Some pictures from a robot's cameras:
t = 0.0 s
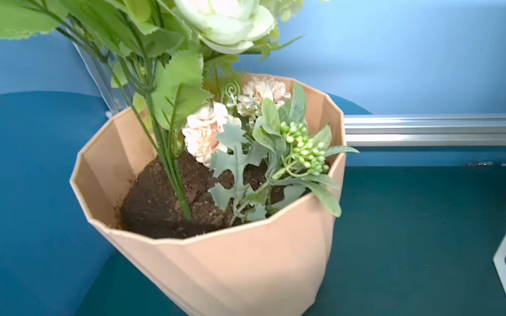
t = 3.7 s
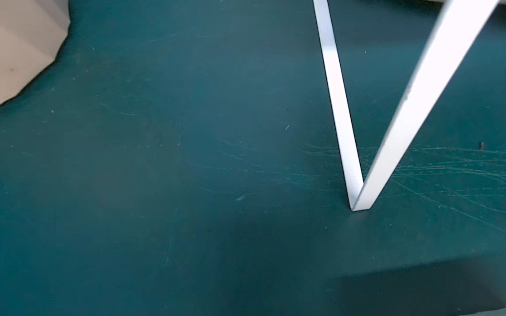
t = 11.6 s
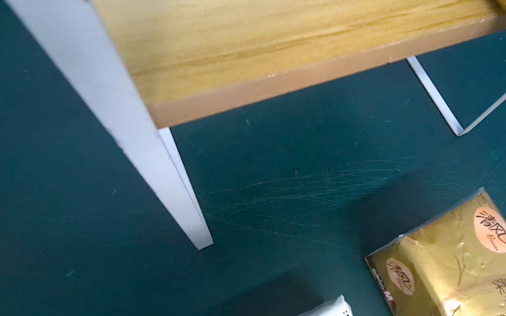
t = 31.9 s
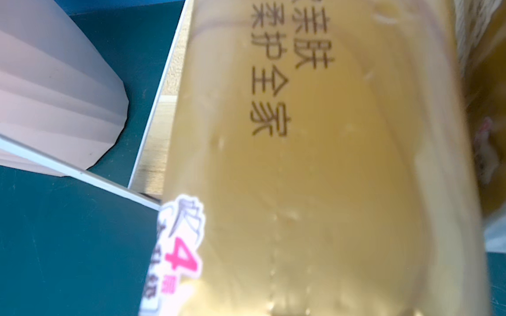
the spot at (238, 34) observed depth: 0.08 metres
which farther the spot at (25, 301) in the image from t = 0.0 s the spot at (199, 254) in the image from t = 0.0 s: the spot at (25, 301) in the image from t = 0.0 s
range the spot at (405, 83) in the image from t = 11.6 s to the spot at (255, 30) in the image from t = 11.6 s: 0.26 metres
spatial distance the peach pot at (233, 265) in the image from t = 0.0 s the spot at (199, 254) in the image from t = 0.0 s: 0.02 metres
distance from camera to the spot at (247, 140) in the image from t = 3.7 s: 0.21 metres
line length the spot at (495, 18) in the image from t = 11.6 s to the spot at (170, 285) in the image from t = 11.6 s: 0.24 metres
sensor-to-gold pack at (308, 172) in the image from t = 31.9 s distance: 0.06 metres
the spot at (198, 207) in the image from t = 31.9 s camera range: 0.07 metres
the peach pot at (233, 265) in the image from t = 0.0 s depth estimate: 0.17 metres
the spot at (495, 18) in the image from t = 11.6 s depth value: 0.11 metres
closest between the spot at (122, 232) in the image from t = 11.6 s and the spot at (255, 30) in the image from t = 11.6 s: the spot at (255, 30) in the image from t = 11.6 s
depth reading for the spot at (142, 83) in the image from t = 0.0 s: 0.17 metres
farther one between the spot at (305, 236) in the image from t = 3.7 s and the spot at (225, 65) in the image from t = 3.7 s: the spot at (225, 65) in the image from t = 3.7 s
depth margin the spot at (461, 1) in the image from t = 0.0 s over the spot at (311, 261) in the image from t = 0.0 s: 0.11 metres
